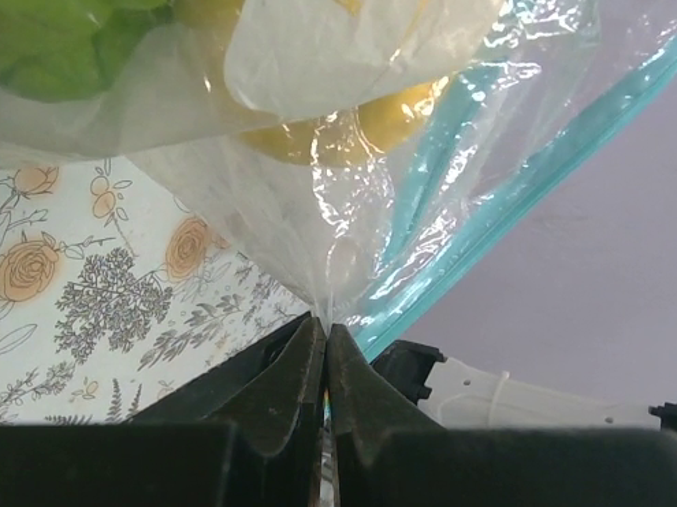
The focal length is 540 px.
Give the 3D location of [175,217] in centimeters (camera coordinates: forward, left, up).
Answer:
(28.3, 8.6, 1.9)

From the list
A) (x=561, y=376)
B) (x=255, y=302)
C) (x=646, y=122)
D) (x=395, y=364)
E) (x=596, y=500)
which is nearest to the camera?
(x=596, y=500)

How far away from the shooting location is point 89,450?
0.032 metres

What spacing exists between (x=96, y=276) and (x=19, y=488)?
0.769 feet

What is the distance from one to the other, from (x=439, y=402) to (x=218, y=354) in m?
0.213

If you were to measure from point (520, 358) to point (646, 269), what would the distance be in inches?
8.21

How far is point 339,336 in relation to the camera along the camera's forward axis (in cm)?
12.5

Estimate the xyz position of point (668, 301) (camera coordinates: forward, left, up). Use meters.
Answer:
(0.702, -0.432, -0.063)

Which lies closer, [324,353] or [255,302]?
[324,353]

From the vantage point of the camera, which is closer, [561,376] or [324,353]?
[324,353]

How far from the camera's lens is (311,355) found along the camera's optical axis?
0.111 metres

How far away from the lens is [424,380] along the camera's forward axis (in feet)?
1.675

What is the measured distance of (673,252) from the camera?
0.690 meters

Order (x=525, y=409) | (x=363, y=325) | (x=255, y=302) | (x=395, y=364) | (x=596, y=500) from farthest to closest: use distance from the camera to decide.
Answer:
(x=395, y=364) → (x=525, y=409) → (x=255, y=302) → (x=363, y=325) → (x=596, y=500)

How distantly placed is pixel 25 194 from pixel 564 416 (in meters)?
0.428

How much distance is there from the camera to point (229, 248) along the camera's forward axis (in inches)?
13.77

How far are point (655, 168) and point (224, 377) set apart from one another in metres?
0.593

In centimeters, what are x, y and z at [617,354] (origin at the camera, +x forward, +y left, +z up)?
(73.8, -38.5, -14.0)

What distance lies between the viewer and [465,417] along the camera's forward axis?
0.474 m

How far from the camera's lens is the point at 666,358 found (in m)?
0.714

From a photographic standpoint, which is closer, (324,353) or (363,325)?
(324,353)

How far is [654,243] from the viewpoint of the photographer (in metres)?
0.696

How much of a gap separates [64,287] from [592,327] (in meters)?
0.703
